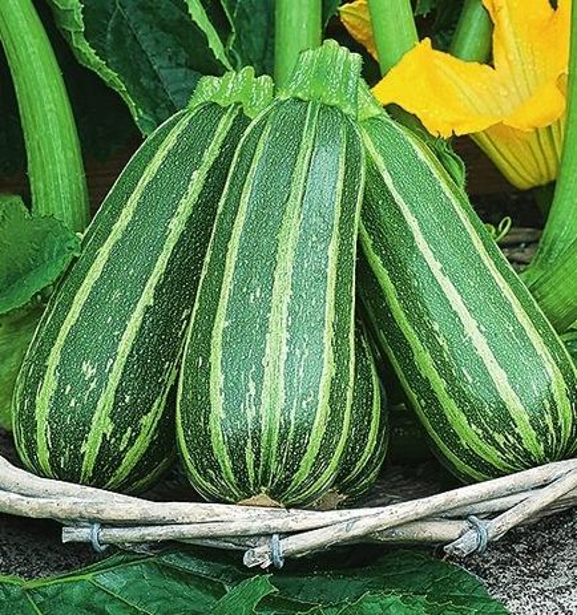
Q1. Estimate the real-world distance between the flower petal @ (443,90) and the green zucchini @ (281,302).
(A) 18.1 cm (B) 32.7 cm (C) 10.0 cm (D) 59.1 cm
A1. A

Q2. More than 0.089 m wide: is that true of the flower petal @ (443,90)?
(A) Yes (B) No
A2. B

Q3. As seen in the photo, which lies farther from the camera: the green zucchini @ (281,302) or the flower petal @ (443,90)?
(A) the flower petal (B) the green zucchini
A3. A

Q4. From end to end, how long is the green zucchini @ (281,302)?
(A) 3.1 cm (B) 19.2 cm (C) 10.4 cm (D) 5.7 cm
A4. B

